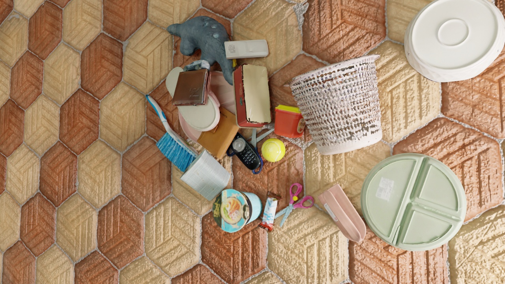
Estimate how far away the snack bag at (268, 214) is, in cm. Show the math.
Opposite edges: (275, 193), (265, 229)
True span ≈ 10.3 cm
Apparent span = sqrt((275 - 265)^2 + (229 - 193)^2) = 37 px
Focal length ≈ 360 px
Distance = focal length * true span / apparent span = 360 * 10.3 / 37 = 100.2 cm
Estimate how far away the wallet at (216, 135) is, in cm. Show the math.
Opposite edges: (234, 115), (208, 151)
True span ≈ 12.9 cm
Apparent span = sqrt((234 - 208)^2 + (151 - 115)^2) = 44 px
Distance = focal length * true span / apparent span = 360 * 12.9 / 44 = 105.5 cm
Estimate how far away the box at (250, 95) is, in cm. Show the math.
Opposite edges: (250, 64), (255, 128)
True span ≈ 17.6 cm
Apparent span = sqrt((255 - 250)^2 + (128 - 64)^2) = 64 px
Distance = focal length * true span / apparent span = 360 * 17.6 / 64 = 99.0 cm
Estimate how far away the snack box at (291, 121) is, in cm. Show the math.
Opposite edges: (290, 106), (290, 138)
True span ≈ 8.4 cm
Apparent span = 138 - 106 = 32 px
Distance = focal length * true span / apparent span = 360 * 8.4 / 32 = 94.5 cm
